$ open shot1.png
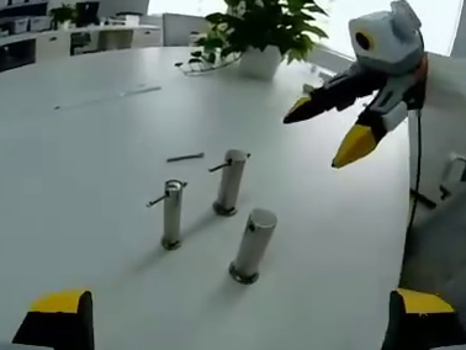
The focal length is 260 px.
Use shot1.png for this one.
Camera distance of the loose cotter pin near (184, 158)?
~33.5 cm

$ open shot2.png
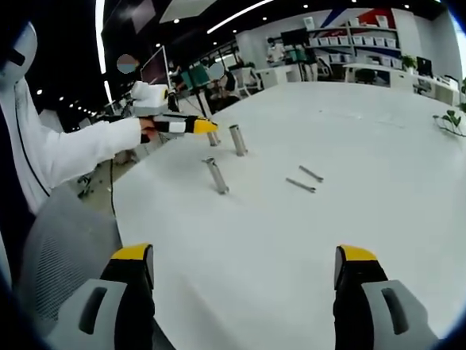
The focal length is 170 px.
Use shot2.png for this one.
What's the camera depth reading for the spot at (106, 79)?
~318.5 cm

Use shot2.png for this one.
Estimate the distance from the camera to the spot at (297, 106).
~51.6 cm

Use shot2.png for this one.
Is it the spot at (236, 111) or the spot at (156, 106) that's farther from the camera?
the spot at (236, 111)

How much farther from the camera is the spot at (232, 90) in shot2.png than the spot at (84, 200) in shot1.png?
214.1 cm

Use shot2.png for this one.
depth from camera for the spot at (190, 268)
~17.6 cm

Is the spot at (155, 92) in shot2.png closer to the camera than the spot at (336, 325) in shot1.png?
no

